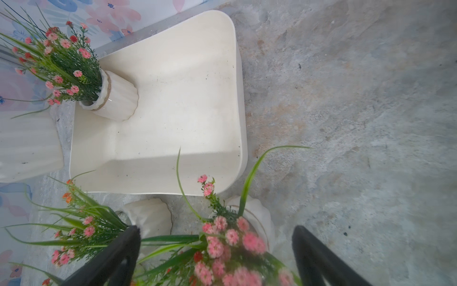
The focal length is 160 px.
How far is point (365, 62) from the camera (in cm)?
23.2
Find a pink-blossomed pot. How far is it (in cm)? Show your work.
Pixel: (115, 105)
Endpoints: (101, 116), (122, 78)
Apparent size = √((122 − 101)² + (116 − 78)²) = 43 px
True size ≈ 8.6 cm
Distance = focal length × true size / apparent size = 160 × 8.6 / 43 = 32.0 cm
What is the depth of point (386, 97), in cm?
21.9
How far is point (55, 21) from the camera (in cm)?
37.7
